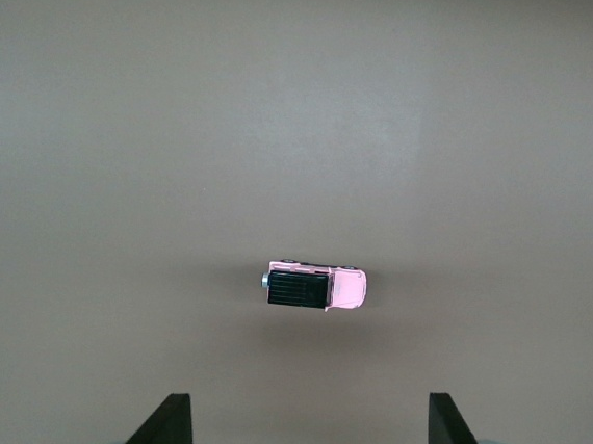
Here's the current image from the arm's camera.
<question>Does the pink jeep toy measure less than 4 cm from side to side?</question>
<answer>No</answer>
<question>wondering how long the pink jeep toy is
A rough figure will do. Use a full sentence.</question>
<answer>In the real world, the longest dimension of the pink jeep toy is about 13 cm.</answer>
